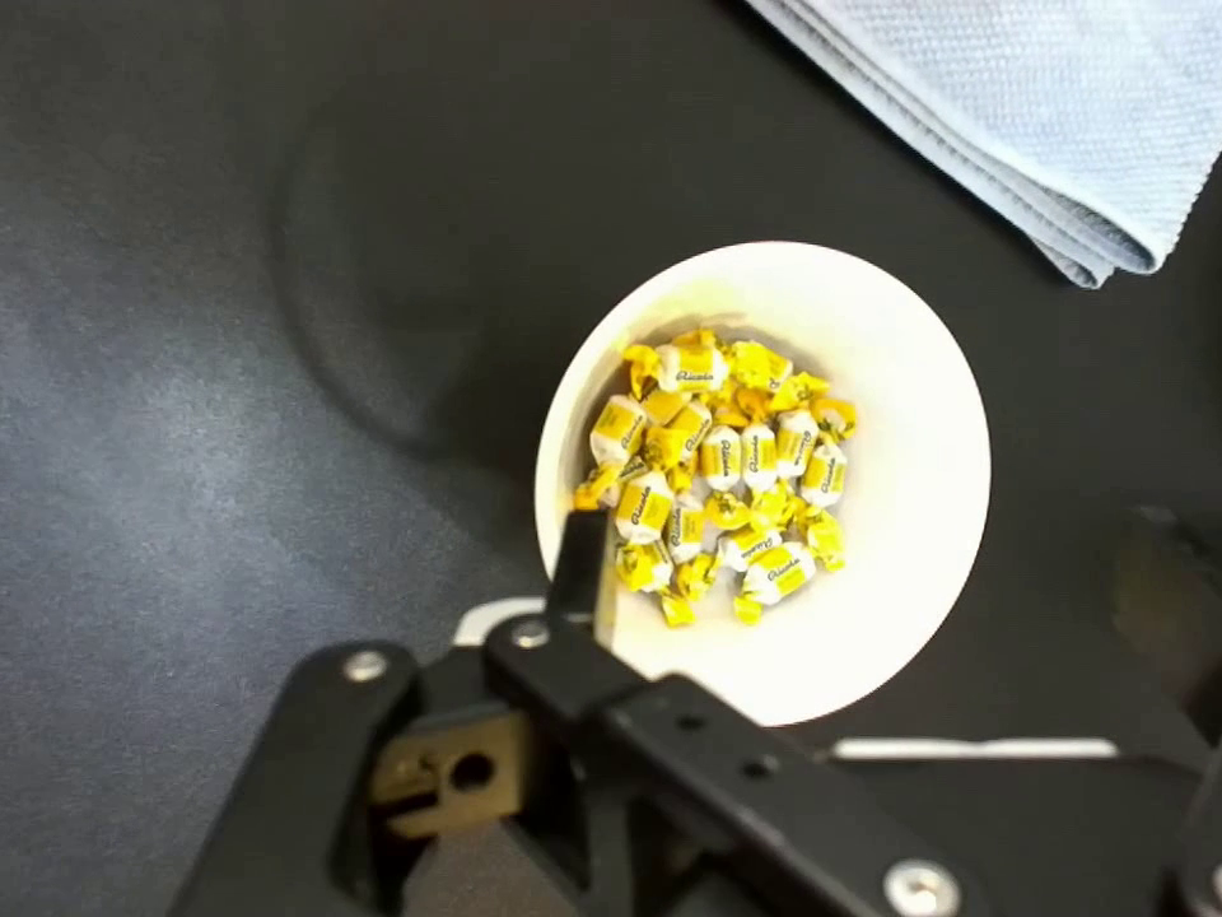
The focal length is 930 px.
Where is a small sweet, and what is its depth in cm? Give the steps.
Pixel: (621, 422)
Edges: (603, 462), (635, 399)
Apparent size = sqrt((635 - 603)^2 + (462 - 399)^2) = 71 px
True size: about 2.5 cm
Depth = focal length * true size / apparent size = 930 * 2.5 / 71 = 32.7 cm
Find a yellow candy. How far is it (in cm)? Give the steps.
Pixel: (763, 367)
Edges: (728, 351), (783, 383)
Apparent size = sqrt((783 - 728)^2 + (383 - 351)^2) = 64 px
True size: about 2.5 cm
Depth = focal length * true size / apparent size = 930 * 2.5 / 64 = 36.3 cm
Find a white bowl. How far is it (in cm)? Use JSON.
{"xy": [791, 294], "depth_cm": 32.8}
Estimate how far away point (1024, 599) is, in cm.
44.7
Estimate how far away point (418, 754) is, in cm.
10.9
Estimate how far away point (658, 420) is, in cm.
34.8
